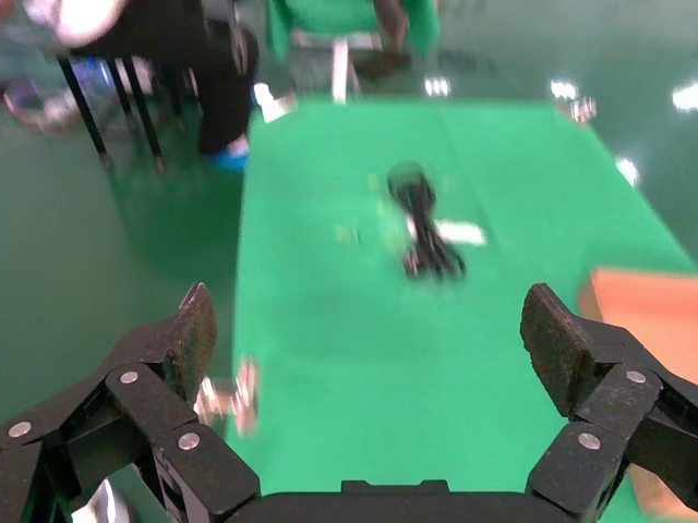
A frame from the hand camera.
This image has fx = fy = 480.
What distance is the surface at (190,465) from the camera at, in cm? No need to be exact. 8 centimetres
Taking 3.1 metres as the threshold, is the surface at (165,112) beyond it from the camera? No
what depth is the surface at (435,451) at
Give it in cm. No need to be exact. 42 centimetres
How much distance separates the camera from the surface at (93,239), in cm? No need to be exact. 133 centimetres
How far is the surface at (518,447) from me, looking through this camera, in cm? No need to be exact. 43 centimetres
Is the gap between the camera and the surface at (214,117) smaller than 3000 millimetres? Yes
